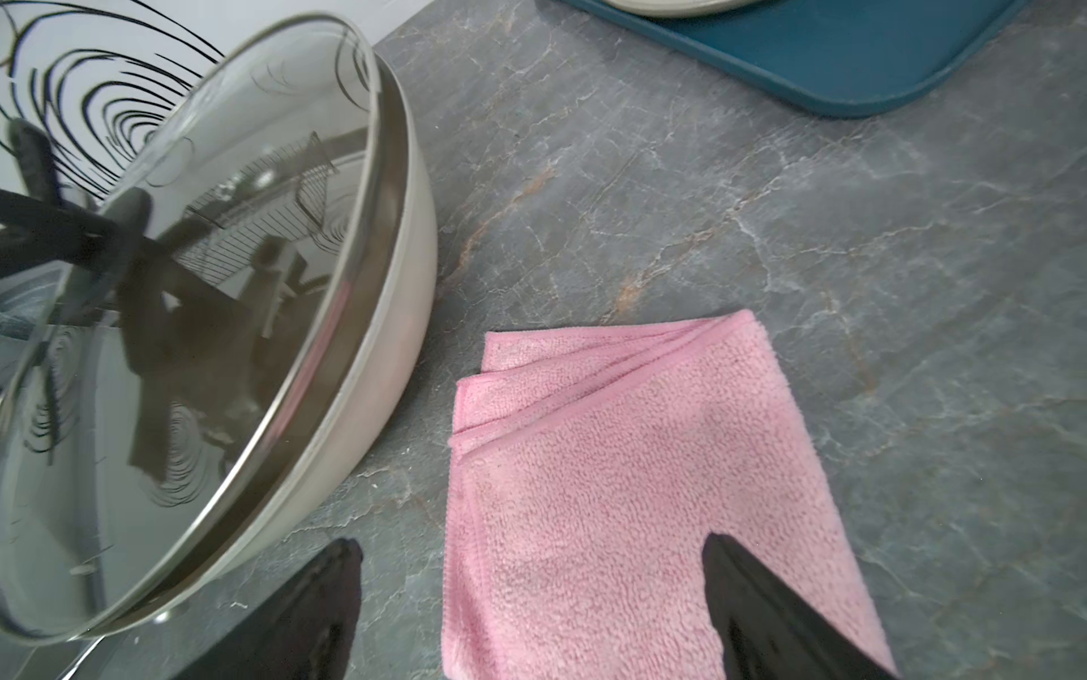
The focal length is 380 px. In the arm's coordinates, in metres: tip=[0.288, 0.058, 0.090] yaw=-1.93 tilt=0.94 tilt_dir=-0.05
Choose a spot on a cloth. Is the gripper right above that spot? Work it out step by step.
Cloth: pixel (617, 472)
Going straight down, the gripper lands at: (602, 543)
Error right in the picture: about 0.009 m
Error up in the picture: about 0.026 m
Picture right, in the arm's axes = (cos(yaw), sin(yaw)) = (cos(-1.93), sin(-1.93)) = (-0.352, -0.936)
Picture up, in the arm's axes = (-sin(yaw), cos(yaw)) = (0.936, -0.352)
Move = error right * picture right + error up * picture up = 0.009 * (-0.352, -0.936) + 0.026 * (0.936, -0.352) = (0.021, -0.018) m
Target = tip + move = (0.288, 0.058) + (0.021, -0.018) = (0.309, 0.040) m
Length of the move = sqrt(0.021^2 + (-0.018)^2) = 0.028 m
Lined up (within 0.02 m)? 0.028 >= 0.02, so no
